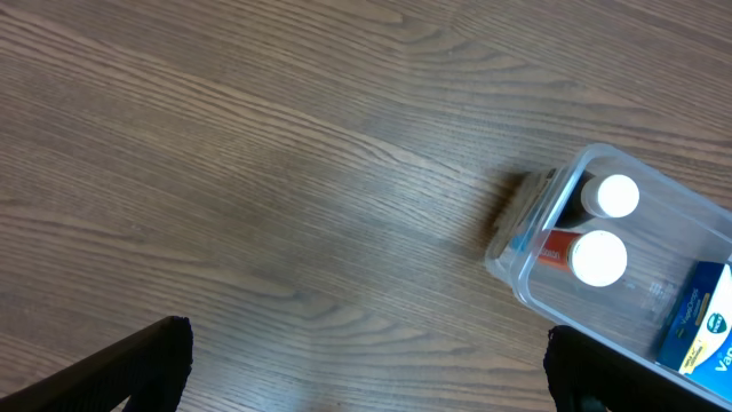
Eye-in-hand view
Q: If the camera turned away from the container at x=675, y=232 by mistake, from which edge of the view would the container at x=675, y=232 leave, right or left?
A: Right
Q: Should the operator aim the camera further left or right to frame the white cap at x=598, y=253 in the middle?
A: Right
